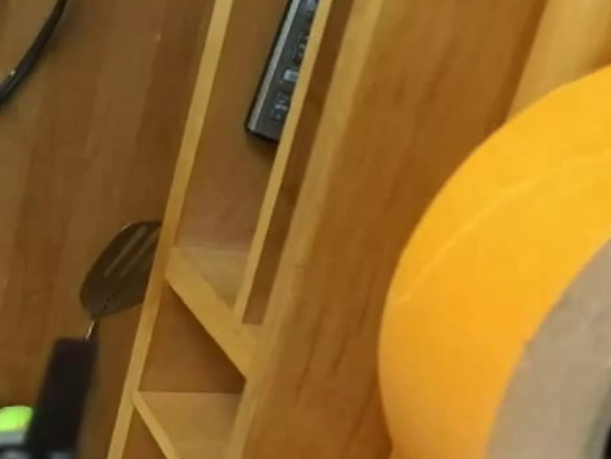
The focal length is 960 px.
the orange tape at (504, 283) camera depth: 15.5 cm
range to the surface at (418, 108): 23.0 cm
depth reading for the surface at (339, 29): 36.2 cm
